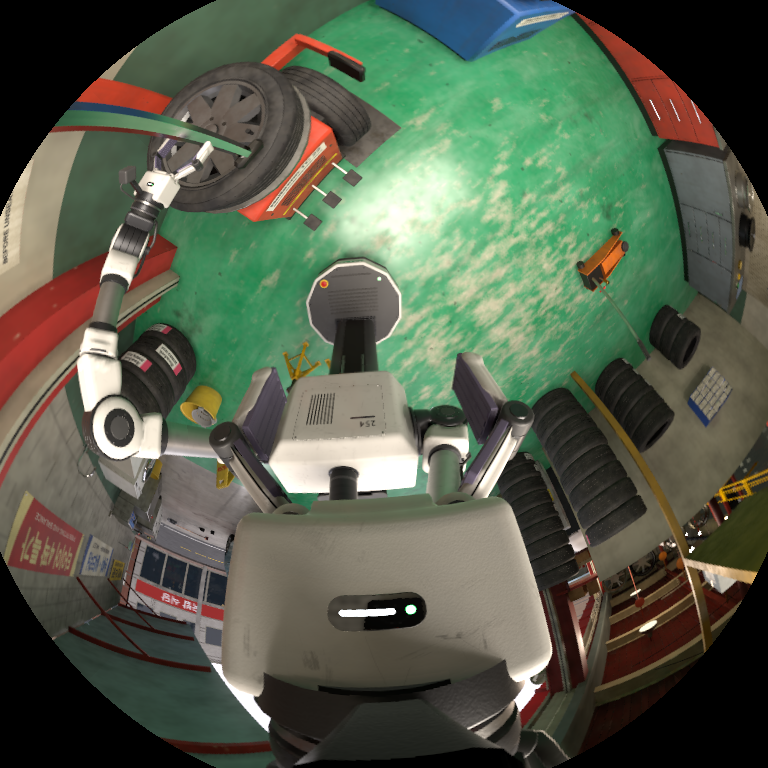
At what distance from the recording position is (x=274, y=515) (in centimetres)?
5.3

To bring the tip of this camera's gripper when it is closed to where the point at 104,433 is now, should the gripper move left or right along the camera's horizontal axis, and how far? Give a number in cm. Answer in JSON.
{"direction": "left", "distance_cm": 36.3}

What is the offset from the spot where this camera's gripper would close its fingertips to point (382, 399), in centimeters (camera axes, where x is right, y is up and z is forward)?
(0.5, -4.1, 46.2)

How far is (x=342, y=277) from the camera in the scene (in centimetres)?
128.0

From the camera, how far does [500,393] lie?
0.103 meters

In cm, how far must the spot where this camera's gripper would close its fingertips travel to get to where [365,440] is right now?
39.3

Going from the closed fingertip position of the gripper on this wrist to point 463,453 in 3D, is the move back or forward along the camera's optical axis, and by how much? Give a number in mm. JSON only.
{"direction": "forward", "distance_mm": 359}

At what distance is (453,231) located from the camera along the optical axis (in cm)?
136.2

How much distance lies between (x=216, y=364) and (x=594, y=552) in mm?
4412

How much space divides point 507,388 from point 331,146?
2341 mm

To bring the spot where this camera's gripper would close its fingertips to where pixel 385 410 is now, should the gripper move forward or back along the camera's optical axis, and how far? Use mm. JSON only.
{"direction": "forward", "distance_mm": 433}

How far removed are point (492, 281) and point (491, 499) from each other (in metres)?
1.866

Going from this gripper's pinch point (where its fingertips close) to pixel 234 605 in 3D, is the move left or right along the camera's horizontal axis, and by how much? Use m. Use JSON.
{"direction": "left", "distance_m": 0.023}

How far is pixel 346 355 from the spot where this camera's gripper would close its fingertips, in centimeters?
101.0

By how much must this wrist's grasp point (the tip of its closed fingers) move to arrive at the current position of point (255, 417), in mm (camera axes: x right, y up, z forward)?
(-47, -19, -37)

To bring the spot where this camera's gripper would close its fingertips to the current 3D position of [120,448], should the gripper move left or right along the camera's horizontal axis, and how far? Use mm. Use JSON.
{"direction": "left", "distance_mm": 357}

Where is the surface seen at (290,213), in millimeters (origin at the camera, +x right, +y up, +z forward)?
(-523, 953, 1121)

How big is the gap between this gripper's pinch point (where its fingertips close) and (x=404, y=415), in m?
0.453

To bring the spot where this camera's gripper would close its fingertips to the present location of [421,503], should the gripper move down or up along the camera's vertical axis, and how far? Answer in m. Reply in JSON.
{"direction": "down", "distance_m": 0.034}

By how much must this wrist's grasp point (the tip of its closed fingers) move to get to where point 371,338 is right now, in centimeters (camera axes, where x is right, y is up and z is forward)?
(-5.4, 22.3, 111.2)
